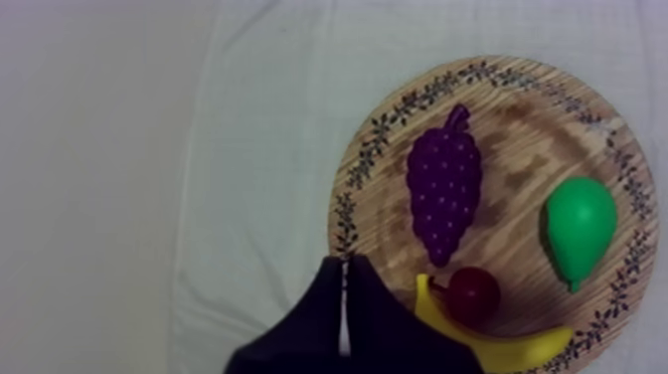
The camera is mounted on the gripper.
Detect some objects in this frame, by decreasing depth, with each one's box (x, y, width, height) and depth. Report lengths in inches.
- round wooden plate: [329, 57, 329, 316], 12.6 in
- purple toy grapes: [407, 104, 75, 163], 12.1 in
- red toy cherry: [432, 267, 69, 60], 11.6 in
- yellow toy banana: [415, 275, 158, 98], 10.8 in
- green toy pear: [547, 177, 70, 115], 9.7 in

